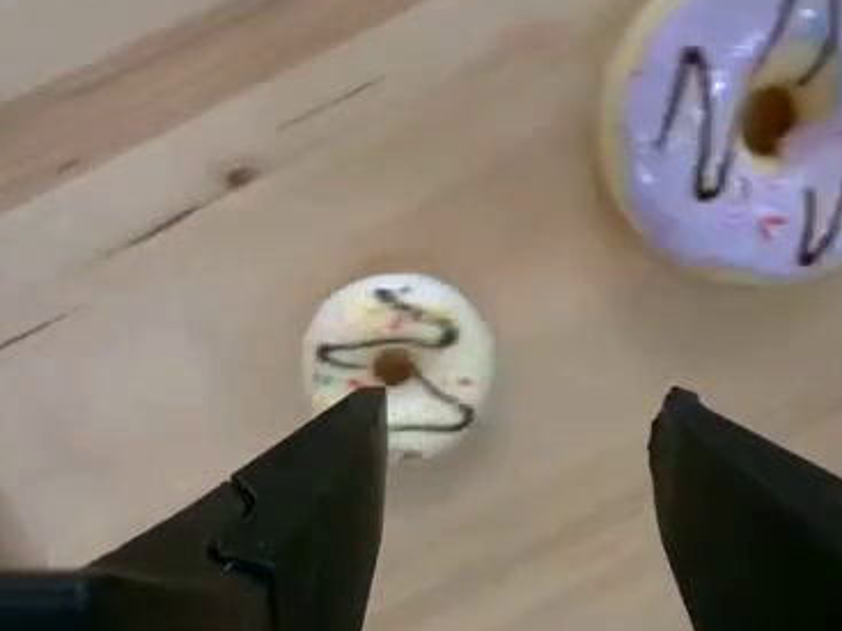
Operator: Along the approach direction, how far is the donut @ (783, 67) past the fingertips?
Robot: The donut @ (783, 67): 75 millimetres.
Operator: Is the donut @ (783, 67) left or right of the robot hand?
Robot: Right, as far as I can tell.
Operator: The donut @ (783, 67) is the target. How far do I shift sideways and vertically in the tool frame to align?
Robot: Move the gripper 60 millimetres to the right and 48 millimetres up.
